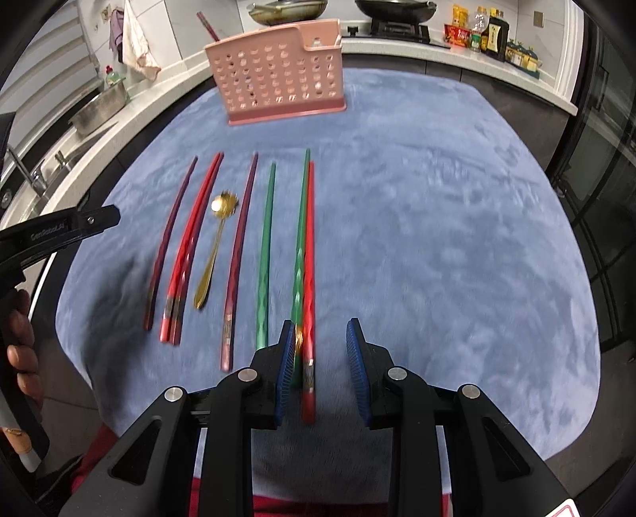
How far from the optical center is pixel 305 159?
0.821 feet

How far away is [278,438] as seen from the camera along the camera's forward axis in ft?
0.415

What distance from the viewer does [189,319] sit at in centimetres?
17.6

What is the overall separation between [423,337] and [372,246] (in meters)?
0.080

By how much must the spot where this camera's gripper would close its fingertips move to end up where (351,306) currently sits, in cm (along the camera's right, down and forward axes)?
(2.0, -1.0, 3.8)

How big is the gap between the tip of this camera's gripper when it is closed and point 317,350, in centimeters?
3.2

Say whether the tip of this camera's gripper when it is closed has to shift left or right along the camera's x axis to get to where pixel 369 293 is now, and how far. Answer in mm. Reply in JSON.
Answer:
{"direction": "right", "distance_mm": 34}

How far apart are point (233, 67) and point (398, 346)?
37.9 centimetres

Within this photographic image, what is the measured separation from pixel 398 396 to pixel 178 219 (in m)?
0.262

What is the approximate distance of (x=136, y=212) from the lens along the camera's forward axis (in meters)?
0.258

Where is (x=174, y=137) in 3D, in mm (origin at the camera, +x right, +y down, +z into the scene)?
(-272, -242, 355)

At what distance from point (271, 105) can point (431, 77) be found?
406 mm

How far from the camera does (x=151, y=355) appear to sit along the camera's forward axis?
0.534 ft

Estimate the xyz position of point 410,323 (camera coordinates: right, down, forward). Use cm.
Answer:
(6.2, 3.8, 15.6)

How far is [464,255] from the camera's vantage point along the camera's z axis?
0.175 metres

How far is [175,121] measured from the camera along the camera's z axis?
0.401 m

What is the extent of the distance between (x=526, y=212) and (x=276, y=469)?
32.1 centimetres

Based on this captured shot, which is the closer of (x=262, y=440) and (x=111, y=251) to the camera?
(x=262, y=440)

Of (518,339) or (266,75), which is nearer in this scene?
(518,339)

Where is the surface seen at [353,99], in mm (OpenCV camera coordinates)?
(55, -274, 333)

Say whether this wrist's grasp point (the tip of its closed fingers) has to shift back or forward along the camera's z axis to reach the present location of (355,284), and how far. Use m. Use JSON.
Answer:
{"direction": "forward", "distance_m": 0.046}

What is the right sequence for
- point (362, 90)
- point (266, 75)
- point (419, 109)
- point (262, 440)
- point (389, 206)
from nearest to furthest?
1. point (262, 440)
2. point (389, 206)
3. point (266, 75)
4. point (419, 109)
5. point (362, 90)

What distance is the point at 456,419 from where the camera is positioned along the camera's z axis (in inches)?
2.35

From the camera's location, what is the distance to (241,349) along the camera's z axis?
6.31 inches

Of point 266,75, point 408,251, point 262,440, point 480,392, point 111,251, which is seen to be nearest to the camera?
point 480,392

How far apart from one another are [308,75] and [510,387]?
401 mm

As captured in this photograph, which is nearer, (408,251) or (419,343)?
(419,343)
